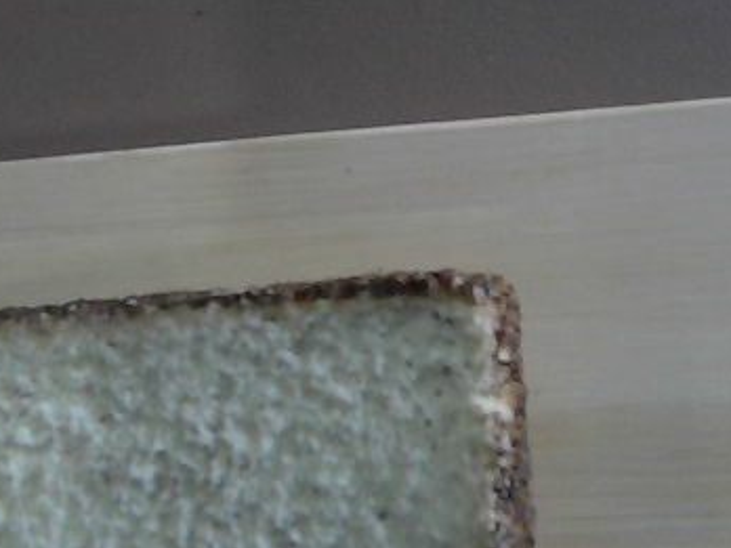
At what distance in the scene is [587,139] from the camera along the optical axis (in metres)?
0.180

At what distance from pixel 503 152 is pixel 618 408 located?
52 mm

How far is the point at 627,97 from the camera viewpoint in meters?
0.190

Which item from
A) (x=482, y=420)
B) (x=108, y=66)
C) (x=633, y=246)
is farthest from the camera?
(x=108, y=66)

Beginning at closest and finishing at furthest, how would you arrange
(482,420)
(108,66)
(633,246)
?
(482,420) → (633,246) → (108,66)

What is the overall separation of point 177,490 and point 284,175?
0.209 ft

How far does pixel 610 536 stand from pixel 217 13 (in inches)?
5.12

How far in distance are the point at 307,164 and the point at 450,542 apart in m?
0.076

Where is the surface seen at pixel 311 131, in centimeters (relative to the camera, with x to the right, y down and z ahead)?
(-1.1, -3.0, 20.0)

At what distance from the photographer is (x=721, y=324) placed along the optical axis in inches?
6.96

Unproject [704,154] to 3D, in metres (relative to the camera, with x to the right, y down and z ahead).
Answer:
(0.063, -0.022, 0.177)

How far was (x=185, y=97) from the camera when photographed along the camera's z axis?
0.204 m

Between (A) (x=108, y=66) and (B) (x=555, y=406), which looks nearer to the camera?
(B) (x=555, y=406)

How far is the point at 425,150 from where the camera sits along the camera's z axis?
0.185 meters

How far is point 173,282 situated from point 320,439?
0.181 feet

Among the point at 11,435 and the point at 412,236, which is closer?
the point at 11,435

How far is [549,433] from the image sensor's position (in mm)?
182

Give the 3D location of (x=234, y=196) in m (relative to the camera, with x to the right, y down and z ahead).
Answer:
(-0.026, -0.015, 0.191)

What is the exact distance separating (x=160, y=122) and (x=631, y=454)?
0.116 metres

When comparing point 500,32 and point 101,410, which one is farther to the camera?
point 500,32

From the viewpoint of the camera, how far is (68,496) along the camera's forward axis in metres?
0.158

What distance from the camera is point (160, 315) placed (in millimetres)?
155

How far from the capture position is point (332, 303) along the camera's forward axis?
0.151 meters
